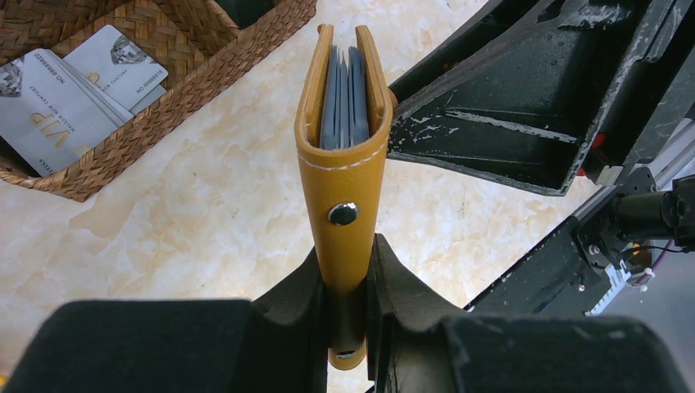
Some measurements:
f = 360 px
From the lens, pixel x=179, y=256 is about 27.4 centimeters away.
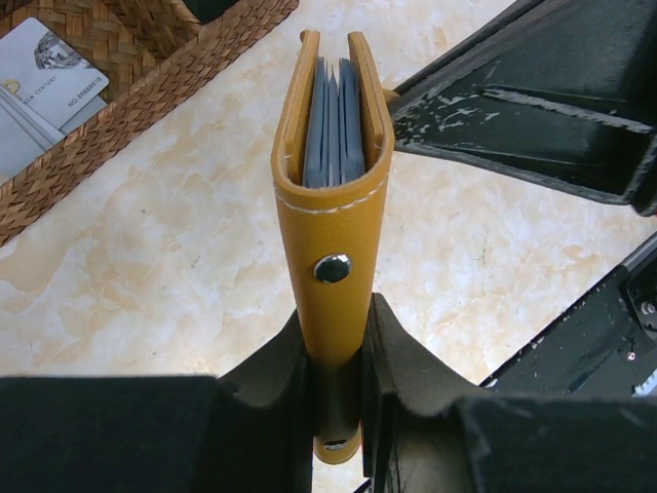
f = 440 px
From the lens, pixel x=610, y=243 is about 44.6 centimeters away.
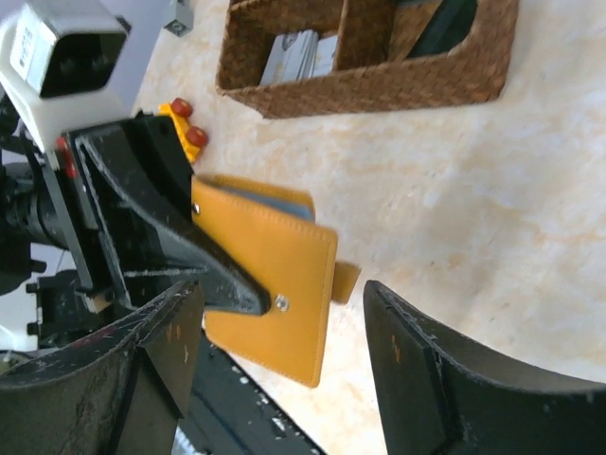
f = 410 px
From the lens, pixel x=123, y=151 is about 20.2 centimeters away.
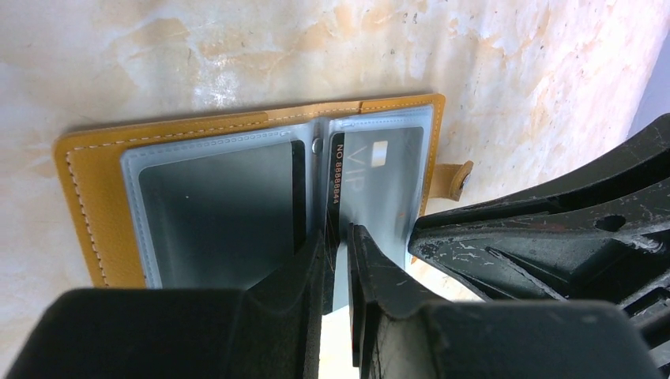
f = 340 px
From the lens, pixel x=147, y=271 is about 10.5 centimeters away.
